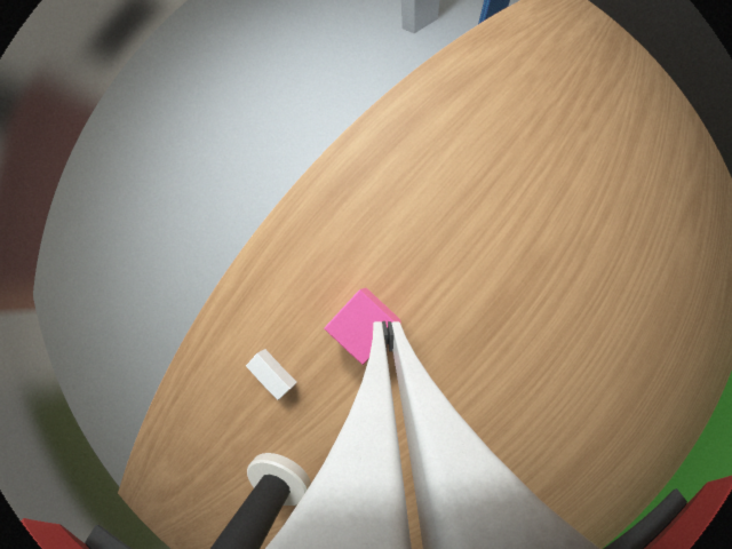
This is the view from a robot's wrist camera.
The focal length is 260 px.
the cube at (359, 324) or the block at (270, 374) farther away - The block.
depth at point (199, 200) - 1.3 m.
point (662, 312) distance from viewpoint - 0.2 m.
